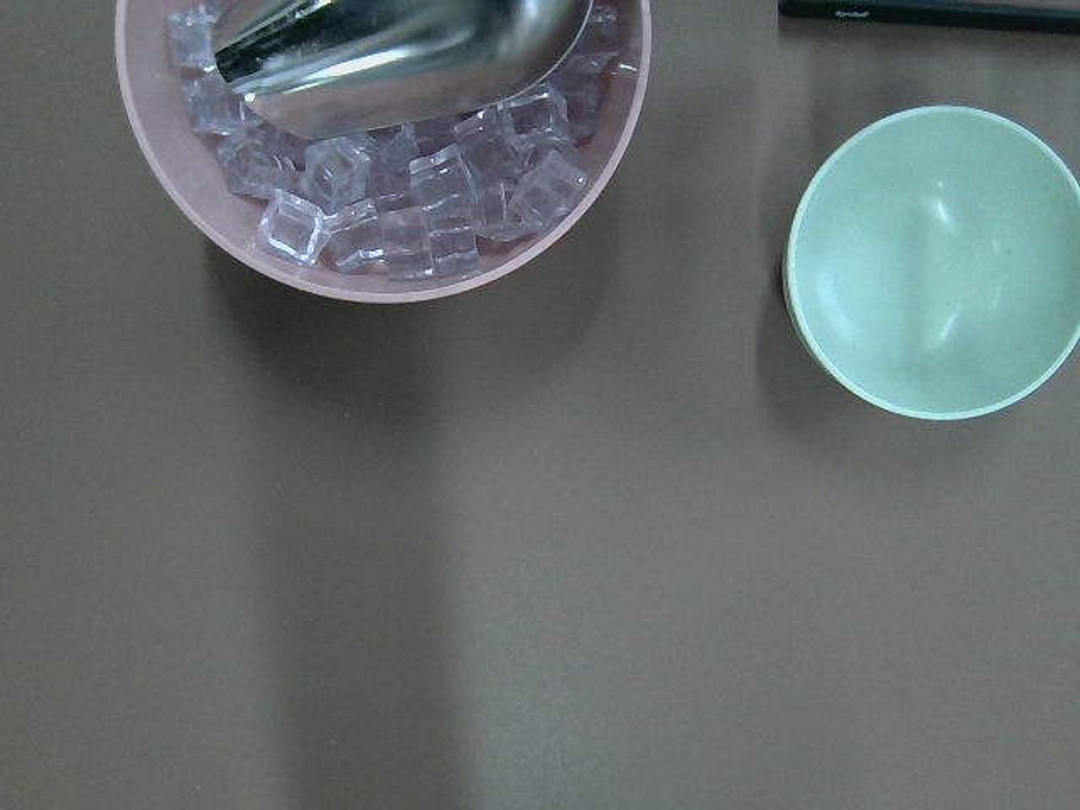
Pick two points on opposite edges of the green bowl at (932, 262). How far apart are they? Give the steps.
Real size: about 13.6 cm
Edges: (932, 107), (932, 417)
Size in pixels = 417 - 107 = 310 px
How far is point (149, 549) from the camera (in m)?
0.394
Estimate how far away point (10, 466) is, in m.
0.392
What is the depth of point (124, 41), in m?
0.293
